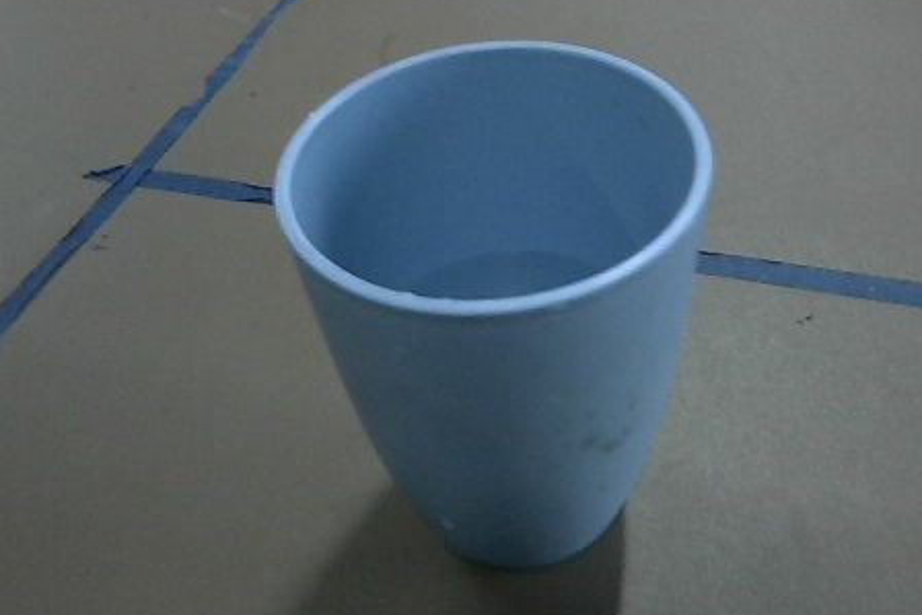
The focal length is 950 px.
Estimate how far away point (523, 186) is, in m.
0.221
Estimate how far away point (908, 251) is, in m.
0.296
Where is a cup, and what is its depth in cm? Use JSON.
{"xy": [490, 204], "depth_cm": 22.5}
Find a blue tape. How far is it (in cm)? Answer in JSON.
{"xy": [130, 175], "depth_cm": 35.3}
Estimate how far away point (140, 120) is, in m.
0.379
